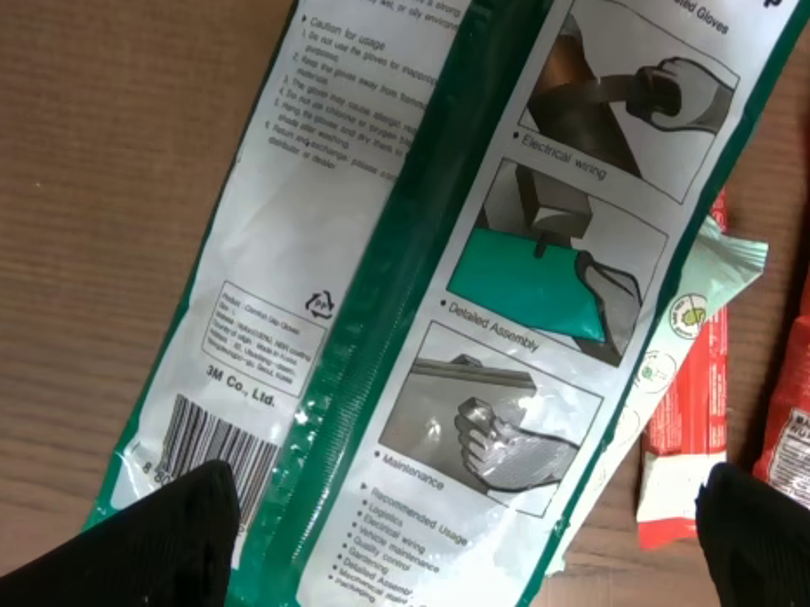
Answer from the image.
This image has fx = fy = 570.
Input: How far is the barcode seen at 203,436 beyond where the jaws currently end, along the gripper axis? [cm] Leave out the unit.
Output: 6.0
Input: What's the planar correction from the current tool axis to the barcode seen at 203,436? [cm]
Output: left by 7.6 / down by 3.8
